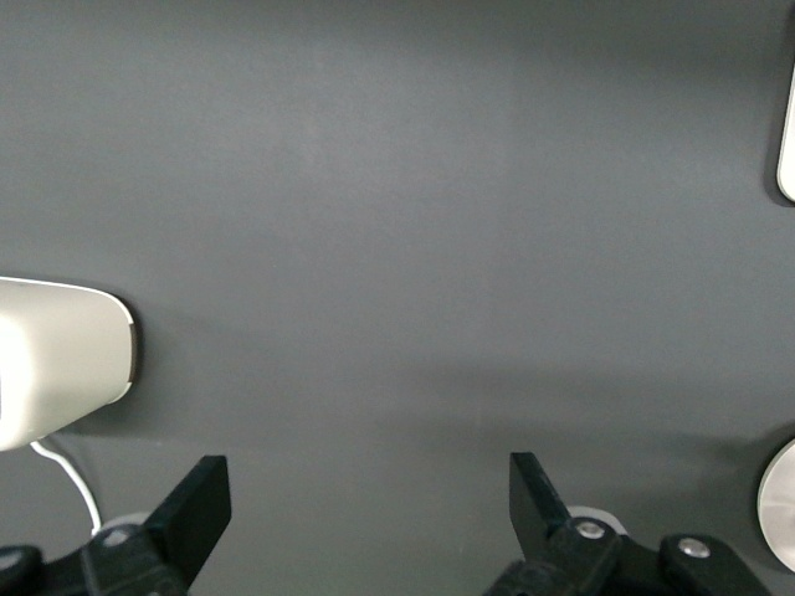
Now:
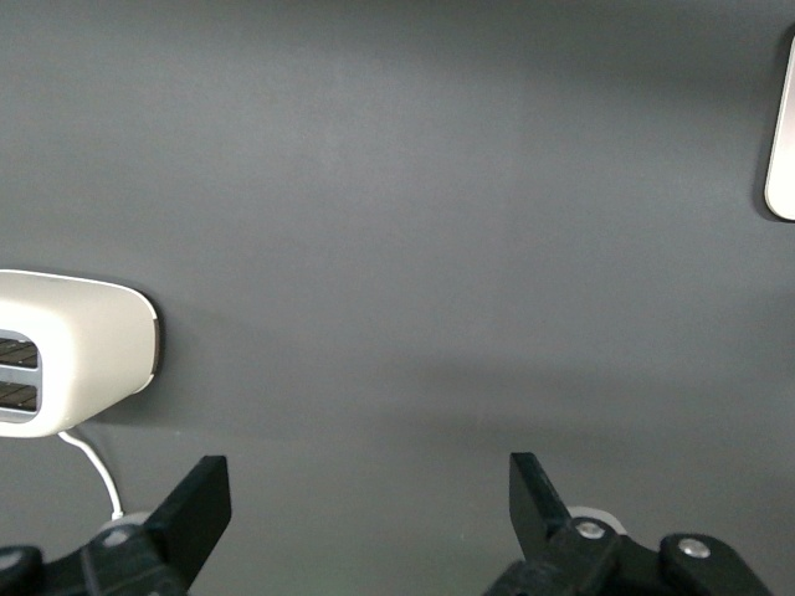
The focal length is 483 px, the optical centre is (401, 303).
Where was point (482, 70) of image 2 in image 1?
[470, 52]
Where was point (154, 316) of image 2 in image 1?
[130, 320]
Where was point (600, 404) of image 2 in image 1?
[604, 405]
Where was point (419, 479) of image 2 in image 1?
[414, 489]
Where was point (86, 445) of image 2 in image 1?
[62, 457]
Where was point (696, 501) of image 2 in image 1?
[709, 507]
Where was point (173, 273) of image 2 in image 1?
[150, 276]
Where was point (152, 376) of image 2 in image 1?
[129, 385]
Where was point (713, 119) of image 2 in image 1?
[719, 99]
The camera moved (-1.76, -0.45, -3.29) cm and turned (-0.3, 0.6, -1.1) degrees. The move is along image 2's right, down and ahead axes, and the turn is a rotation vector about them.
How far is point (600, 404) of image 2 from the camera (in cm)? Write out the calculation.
Same point in image 1: (604, 405)
Lens distortion: small
Without the rotation = (604, 405) rotated by (0.3, -0.6, 1.1) degrees = (596, 406)
Disparity in x = 596 - 600 = -4 px, too small to triangulate
Depth ~ 59.2 cm
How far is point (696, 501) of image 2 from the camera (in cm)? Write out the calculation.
Same point in image 1: (709, 507)
Lens distortion: small
Without the rotation = (709, 507) rotated by (0.3, -0.6, 1.1) degrees = (697, 508)
Disparity in y = 508 - 501 = 7 px, too small to triangulate
Depth ~ 60.5 cm
